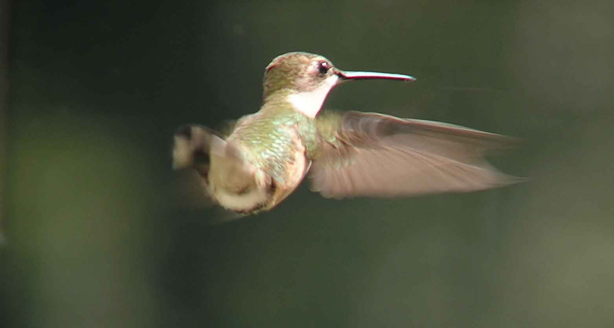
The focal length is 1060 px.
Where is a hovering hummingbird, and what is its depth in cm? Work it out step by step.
Pixel: (332, 145)
Endpoints: (175, 140), (514, 143)
Span in pixels = √((514 − 175)² + (143 − 140)²) = 339 px
True span ≈ 8.0 cm
Depth = focal length × true span / span in pixels = 1060 × 8.0 / 339 = 25.0 cm
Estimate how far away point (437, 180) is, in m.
0.250
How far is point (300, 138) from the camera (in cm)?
25.3
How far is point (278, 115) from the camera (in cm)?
25.9
